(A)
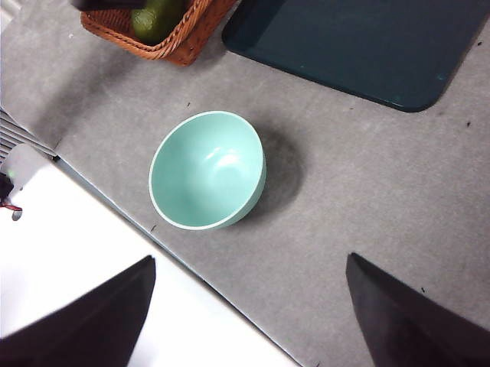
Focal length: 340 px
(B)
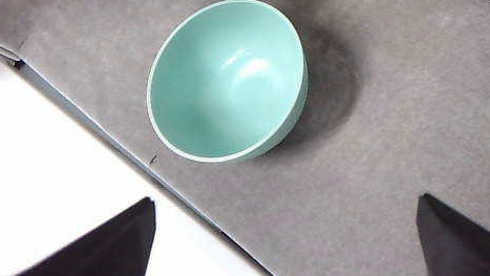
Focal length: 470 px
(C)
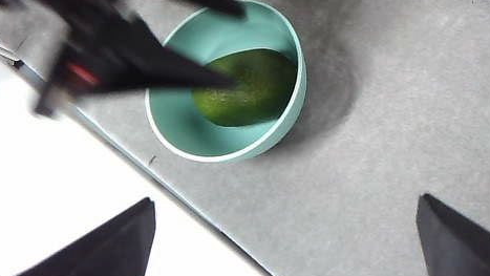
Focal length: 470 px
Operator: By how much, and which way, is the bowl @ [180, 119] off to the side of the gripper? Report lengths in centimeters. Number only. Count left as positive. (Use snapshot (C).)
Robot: 7.9
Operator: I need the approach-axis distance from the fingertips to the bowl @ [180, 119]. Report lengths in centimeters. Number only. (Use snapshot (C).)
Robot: 21.6
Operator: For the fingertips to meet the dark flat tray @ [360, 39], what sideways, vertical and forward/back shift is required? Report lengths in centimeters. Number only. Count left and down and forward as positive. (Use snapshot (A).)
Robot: -11.5, -8.1, 29.3
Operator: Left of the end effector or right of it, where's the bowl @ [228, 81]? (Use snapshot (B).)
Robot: left
